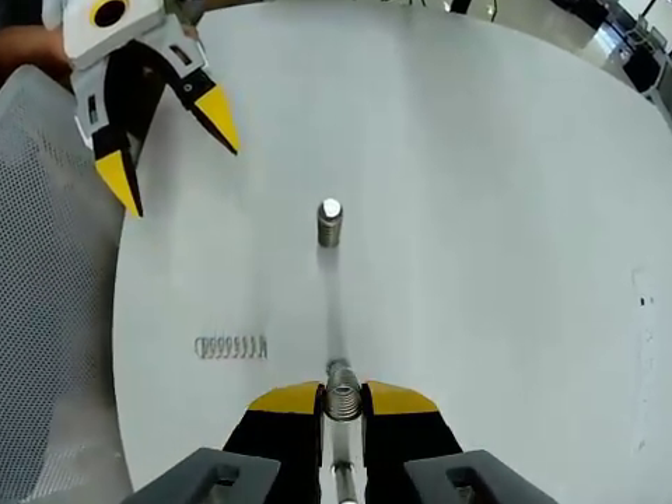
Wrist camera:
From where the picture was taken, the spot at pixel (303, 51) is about 11.3 inches away.
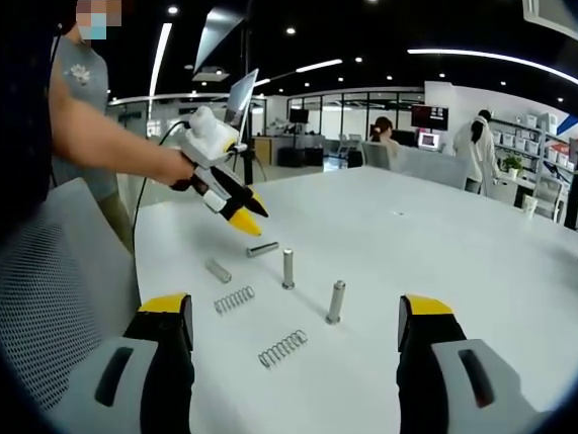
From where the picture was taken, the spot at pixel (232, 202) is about 12.4 inches away.
